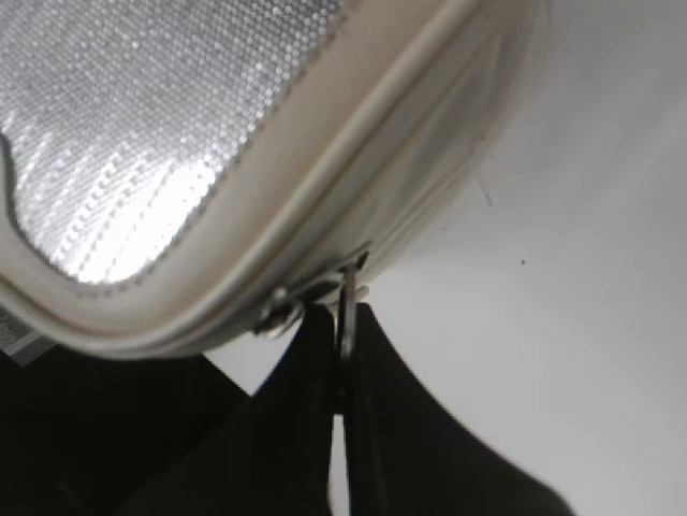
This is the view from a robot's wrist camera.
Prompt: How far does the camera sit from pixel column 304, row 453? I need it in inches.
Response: around 2.6 in

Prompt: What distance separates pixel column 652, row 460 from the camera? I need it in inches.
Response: around 7.6 in

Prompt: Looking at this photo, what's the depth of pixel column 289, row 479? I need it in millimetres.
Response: around 61 mm

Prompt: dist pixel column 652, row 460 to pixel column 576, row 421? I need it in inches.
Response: around 1.1 in

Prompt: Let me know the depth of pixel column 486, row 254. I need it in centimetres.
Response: around 20.5 cm

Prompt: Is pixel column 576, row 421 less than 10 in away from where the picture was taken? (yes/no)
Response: yes

